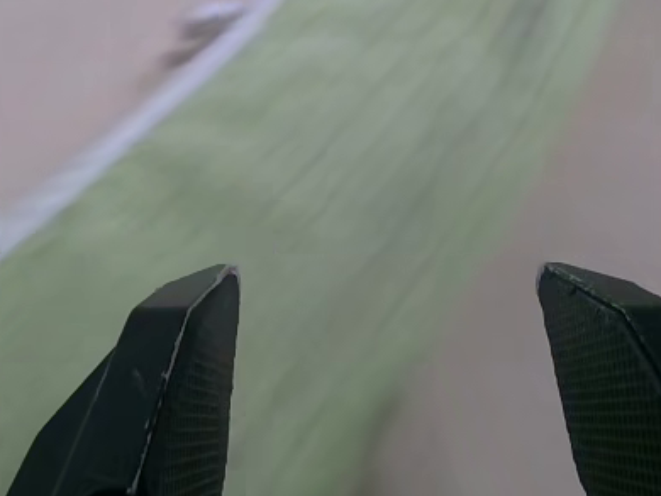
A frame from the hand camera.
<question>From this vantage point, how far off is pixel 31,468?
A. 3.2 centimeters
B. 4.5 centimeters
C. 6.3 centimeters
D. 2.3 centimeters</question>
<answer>C</answer>
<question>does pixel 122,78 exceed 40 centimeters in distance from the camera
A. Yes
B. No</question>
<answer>B</answer>
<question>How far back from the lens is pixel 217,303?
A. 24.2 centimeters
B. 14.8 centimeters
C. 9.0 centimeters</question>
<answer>C</answer>
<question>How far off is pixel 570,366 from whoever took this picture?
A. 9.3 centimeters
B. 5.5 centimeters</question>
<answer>A</answer>
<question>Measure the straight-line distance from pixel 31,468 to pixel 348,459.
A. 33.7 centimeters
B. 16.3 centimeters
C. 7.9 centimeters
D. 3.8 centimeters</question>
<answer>C</answer>
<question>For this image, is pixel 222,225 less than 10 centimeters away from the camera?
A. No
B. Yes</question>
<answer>A</answer>
